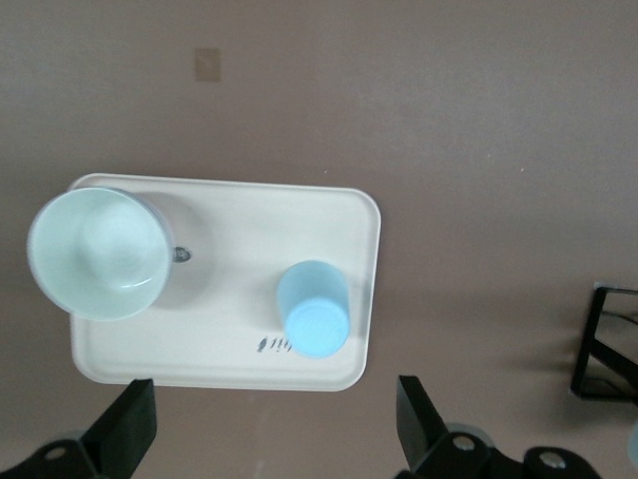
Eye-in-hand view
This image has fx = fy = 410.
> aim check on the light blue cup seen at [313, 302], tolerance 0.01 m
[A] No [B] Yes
[A]
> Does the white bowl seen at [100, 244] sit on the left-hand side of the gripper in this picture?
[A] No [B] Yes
[B]
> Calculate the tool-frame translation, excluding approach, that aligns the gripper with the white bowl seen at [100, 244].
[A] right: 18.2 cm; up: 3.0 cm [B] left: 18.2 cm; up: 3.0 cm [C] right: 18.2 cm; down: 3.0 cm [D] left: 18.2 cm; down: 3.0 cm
[B]
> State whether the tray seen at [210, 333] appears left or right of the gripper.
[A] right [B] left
[B]
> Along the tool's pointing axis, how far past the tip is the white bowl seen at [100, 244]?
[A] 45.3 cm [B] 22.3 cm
[B]
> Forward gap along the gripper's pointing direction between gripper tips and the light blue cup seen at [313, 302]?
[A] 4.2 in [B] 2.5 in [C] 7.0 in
[C]
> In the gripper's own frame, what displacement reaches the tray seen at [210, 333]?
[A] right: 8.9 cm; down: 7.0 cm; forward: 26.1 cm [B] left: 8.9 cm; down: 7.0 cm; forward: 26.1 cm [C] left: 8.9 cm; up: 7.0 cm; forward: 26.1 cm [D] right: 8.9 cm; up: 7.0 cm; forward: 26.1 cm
[B]
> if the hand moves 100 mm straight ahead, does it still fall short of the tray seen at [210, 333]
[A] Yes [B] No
[A]
